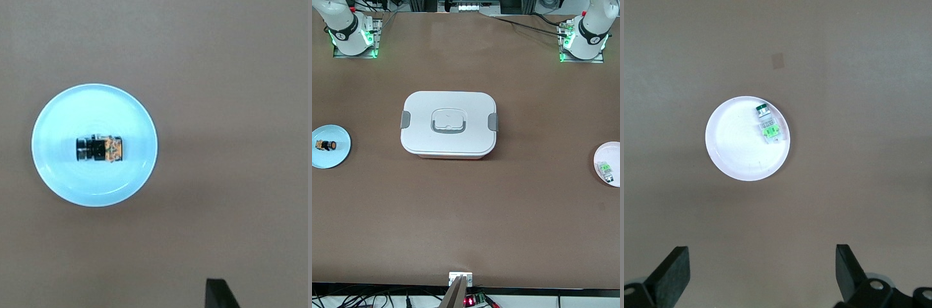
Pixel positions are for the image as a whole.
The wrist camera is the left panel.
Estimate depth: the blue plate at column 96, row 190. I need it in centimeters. 59.5
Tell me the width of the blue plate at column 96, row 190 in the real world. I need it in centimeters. 18.6
